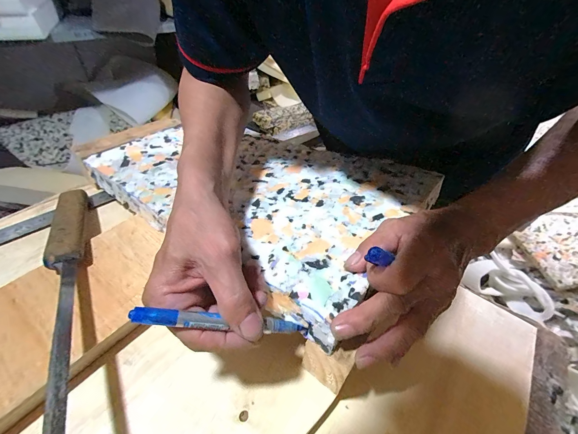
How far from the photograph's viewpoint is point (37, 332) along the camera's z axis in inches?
9.50

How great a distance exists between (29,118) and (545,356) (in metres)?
2.002

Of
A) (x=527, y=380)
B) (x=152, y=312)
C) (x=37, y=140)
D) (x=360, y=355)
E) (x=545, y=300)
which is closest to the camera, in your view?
(x=152, y=312)

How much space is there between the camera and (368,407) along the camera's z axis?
0.822ft

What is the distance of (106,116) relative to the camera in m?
1.488

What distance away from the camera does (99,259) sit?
304mm

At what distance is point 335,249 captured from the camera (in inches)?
10.01

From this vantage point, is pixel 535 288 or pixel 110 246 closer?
pixel 110 246

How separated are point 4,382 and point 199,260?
0.633 feet

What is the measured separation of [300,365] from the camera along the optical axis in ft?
0.844

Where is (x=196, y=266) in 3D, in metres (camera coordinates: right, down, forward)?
(-0.064, 0.034, 0.188)

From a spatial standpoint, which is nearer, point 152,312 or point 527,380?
point 152,312

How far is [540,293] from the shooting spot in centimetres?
100.4

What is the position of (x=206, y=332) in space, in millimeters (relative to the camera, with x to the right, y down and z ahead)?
(-55, 77, 181)

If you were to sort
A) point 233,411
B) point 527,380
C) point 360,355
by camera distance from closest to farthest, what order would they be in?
point 360,355, point 233,411, point 527,380

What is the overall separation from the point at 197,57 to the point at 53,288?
278mm

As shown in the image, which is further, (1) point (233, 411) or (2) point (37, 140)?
(2) point (37, 140)

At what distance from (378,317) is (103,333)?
0.779ft

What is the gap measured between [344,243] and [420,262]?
7.6 cm

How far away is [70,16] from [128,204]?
117.9 centimetres

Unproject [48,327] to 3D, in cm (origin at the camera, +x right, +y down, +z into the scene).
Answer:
(-21.8, 10.0, 24.8)

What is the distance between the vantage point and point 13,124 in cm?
130.7

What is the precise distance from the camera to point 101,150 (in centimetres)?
41.1
